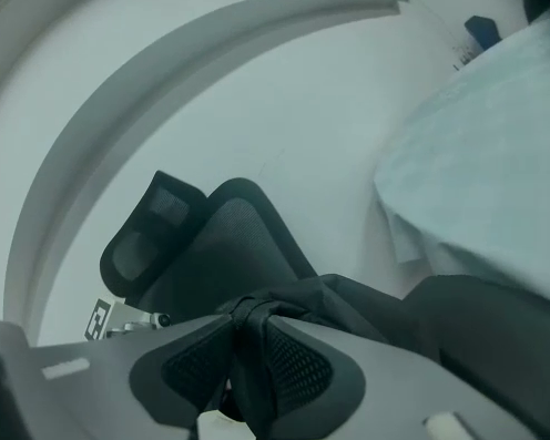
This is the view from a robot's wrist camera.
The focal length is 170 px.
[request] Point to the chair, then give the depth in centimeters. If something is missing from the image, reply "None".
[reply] (226, 245), 36.8 centimetres
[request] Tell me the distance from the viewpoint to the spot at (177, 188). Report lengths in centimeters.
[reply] 34.6 centimetres
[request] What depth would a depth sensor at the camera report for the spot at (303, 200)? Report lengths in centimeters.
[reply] 48.7 centimetres
